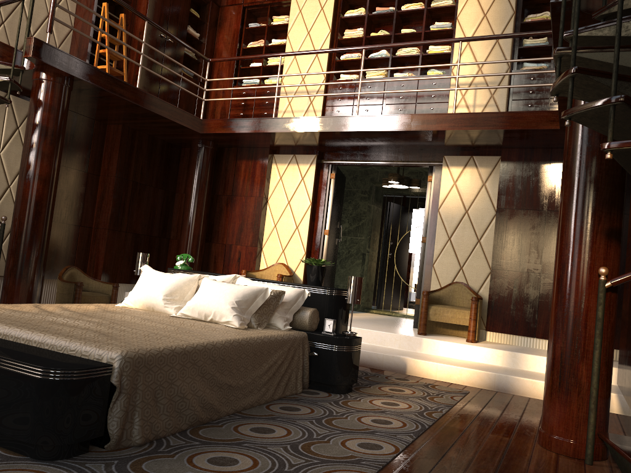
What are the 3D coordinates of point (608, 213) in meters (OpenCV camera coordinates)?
(1.46, -0.12, 2.73)

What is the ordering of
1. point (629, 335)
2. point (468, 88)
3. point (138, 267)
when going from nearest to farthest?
point (629, 335) → point (138, 267) → point (468, 88)

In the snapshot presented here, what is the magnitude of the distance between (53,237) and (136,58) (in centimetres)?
222

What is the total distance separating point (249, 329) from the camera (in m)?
3.22

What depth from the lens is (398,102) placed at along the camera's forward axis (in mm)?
6163

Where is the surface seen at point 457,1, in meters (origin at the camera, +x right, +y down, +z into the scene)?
(1.57, -2.60, 6.06)

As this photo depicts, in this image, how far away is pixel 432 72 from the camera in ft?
20.1

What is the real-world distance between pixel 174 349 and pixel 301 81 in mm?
4966

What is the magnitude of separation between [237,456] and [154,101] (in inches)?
171

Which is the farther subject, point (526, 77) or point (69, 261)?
point (69, 261)

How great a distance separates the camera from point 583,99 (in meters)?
2.34

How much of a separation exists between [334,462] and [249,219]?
4.67m

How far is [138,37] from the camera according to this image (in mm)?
6250

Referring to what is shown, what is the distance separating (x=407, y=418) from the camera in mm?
3043

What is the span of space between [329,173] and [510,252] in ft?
7.54

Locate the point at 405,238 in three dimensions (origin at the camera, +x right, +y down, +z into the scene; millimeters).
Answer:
(1293, 22, 7879)

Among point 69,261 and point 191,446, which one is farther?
point 69,261

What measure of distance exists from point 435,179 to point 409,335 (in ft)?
6.09

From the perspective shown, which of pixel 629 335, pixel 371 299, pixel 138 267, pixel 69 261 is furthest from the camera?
pixel 371 299

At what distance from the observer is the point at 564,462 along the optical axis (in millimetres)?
2565

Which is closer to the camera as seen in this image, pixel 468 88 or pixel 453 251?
pixel 468 88

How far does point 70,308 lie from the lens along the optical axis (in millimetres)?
3275

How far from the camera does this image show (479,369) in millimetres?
4303
